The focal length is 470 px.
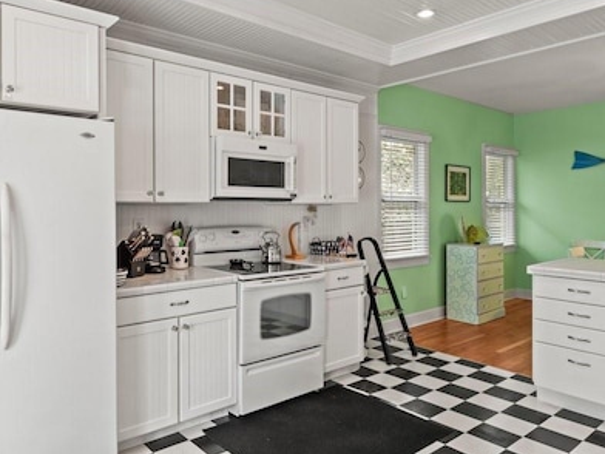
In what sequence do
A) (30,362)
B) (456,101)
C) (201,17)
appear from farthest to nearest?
(456,101), (201,17), (30,362)

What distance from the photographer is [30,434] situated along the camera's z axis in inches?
78.5

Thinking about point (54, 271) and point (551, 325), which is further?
point (551, 325)

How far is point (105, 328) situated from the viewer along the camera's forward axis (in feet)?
7.31

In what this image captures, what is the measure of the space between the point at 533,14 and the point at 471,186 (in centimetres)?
305

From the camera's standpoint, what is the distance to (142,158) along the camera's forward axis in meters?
2.86

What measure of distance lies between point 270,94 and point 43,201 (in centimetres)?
204

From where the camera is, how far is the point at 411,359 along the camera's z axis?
4.38 m

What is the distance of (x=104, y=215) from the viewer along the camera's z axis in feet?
7.27

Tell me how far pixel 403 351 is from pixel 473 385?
873mm

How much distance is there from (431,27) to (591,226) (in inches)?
164

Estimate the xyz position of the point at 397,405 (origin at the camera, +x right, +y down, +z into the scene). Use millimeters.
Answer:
(632, 1223, 3385)

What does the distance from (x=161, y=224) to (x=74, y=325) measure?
1279 mm

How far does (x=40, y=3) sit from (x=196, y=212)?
1779 millimetres

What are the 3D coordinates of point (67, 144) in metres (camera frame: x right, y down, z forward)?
(-1.10, -0.39, 2.08)

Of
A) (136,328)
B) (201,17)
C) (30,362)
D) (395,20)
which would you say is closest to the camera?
(30,362)

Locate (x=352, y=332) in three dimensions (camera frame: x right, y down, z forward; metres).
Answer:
(0.39, 0.86, 3.97)

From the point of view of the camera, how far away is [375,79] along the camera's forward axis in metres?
4.67

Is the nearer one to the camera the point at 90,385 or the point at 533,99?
the point at 90,385

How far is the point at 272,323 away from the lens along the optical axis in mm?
3222

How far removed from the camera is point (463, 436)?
2990mm

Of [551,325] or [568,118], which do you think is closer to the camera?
[551,325]

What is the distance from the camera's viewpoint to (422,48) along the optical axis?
4.01 m
